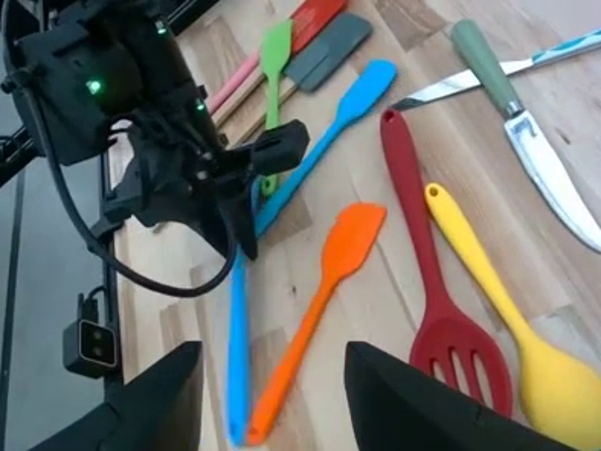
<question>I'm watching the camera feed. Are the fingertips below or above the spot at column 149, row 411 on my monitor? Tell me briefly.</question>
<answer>In the picture, the fingertips are above the spot at column 149, row 411.</answer>
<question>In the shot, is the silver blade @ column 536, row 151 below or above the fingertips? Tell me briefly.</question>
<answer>The silver blade @ column 536, row 151 appears above the fingertips in the shot.</answer>
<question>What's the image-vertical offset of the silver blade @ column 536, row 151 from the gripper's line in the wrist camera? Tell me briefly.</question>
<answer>It's 18 millimetres up.</answer>
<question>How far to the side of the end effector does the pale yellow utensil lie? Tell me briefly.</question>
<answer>From here, 174 millimetres right.</answer>
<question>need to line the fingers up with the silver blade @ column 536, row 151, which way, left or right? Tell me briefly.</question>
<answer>Right, that's it.</answer>
